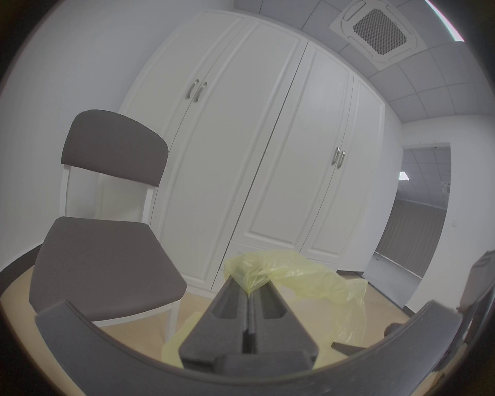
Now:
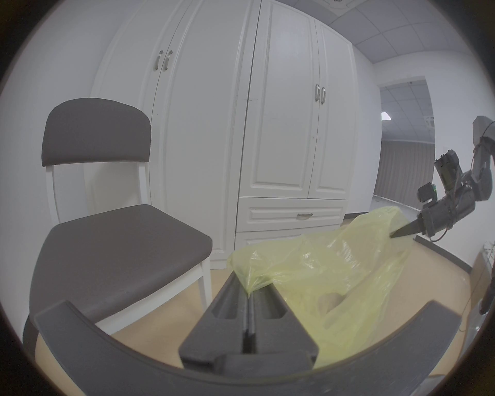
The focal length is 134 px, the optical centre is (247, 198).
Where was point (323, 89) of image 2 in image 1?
[343, 152]
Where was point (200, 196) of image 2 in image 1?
[195, 229]
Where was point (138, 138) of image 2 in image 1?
[153, 165]
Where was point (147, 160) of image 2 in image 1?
[157, 185]
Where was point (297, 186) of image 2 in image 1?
[290, 243]
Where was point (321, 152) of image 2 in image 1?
[323, 215]
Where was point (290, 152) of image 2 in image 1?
[291, 210]
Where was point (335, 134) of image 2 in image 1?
[343, 200]
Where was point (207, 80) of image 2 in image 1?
[231, 124]
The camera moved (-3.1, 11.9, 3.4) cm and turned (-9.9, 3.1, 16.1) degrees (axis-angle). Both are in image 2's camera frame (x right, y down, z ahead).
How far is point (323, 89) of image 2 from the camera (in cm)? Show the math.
In image 1: (343, 152)
Lens distortion: too large to triangulate
Depth by eye: about 55.6 cm
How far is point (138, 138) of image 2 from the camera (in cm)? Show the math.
In image 1: (153, 165)
Lens distortion: too large to triangulate
Depth by eye: about 36.0 cm
